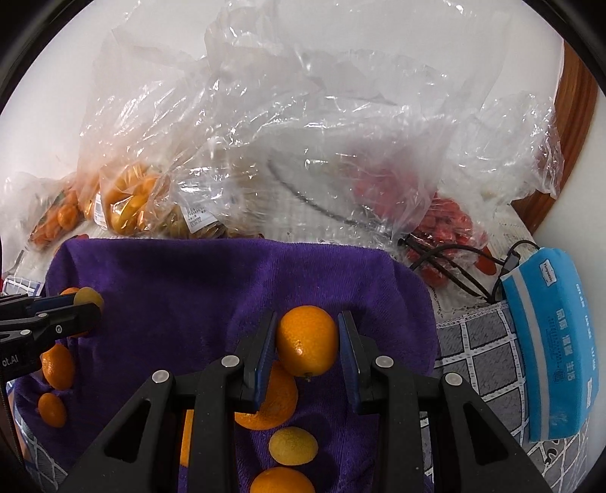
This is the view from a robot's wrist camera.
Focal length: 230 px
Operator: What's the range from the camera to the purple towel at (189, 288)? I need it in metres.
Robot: About 0.156 metres
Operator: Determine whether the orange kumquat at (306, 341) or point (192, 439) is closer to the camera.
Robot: Point (192, 439)
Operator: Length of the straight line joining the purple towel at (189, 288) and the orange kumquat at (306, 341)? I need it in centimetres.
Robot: About 10.3 centimetres
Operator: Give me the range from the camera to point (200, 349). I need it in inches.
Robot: About 5.1 inches
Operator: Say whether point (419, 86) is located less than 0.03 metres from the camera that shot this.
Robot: No
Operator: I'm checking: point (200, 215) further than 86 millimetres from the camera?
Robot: Yes
